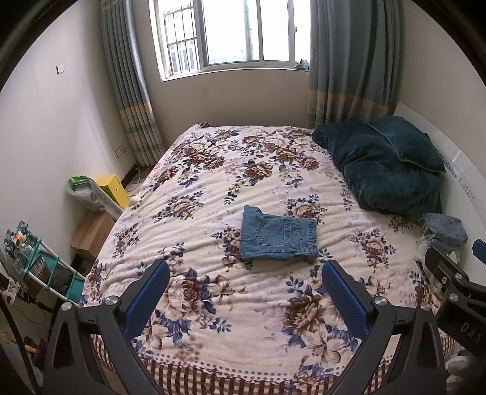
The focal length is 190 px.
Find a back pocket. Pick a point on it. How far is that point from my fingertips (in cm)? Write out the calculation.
Where the fingertips would meet: pixel (244, 254), depth ≈ 13.1 cm
Back pocket: pixel (272, 232), depth ≈ 73.0 cm
Forward = object depth - fingertip depth = 73.0 - 13.1 = 59.9 cm
Right of the fingertips ≈ 11.0 cm
Down from the fingertips ≈ 7.3 cm
Total distance = √(forward² + right² + down²) = √(59.9² + 11.0² + 7.3²) = 61.3 cm
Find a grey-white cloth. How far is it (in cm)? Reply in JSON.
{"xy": [351, 94], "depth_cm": 123.5}
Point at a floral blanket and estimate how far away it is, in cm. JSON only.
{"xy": [231, 325], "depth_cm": 51.5}
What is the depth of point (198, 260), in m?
0.690
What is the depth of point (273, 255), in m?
0.645
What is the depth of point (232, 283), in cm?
62.1
